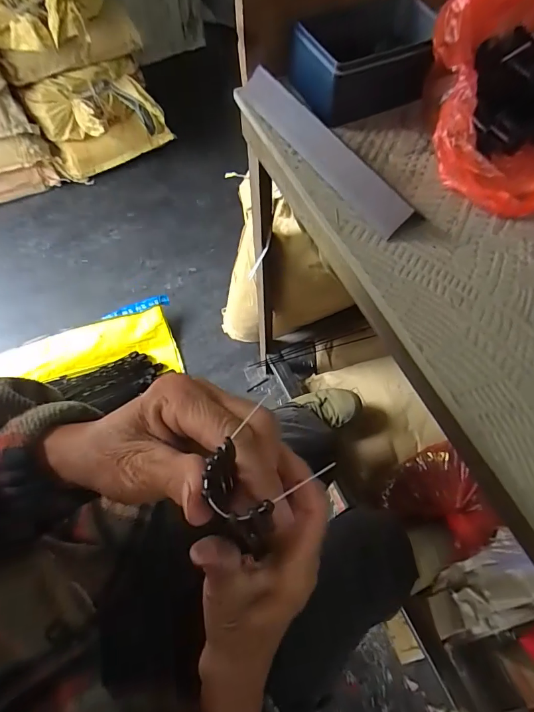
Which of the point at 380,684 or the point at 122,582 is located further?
the point at 380,684

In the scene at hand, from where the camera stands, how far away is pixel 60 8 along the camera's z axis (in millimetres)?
1151

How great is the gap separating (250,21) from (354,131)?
0.144m

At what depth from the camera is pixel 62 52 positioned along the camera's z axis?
4.176 feet

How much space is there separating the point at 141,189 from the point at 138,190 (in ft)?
0.036

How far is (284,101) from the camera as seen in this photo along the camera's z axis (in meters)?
0.417

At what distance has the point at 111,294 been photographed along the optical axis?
136.3cm

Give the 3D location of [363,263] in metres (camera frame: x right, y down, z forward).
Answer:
(0.085, -0.082, 0.356)

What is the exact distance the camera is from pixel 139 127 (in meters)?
1.553

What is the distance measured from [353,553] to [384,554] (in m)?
0.040

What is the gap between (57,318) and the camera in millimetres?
1350

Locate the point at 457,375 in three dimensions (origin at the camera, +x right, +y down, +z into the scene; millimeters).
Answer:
(149, 15, 314)

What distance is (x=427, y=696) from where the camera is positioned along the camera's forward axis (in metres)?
0.868

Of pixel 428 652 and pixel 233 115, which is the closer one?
pixel 428 652

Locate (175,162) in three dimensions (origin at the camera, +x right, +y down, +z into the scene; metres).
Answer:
(-0.343, -0.735, 1.569)

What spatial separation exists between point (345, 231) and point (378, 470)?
708 millimetres

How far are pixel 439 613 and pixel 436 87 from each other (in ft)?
3.085

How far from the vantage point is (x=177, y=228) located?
149.4cm

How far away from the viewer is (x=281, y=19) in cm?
42.0

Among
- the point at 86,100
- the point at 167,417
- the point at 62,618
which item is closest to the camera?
the point at 167,417

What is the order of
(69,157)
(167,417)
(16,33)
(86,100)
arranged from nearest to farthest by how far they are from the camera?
(167,417)
(16,33)
(86,100)
(69,157)

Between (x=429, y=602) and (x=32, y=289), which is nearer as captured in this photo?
(x=429, y=602)

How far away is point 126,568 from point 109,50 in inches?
62.31
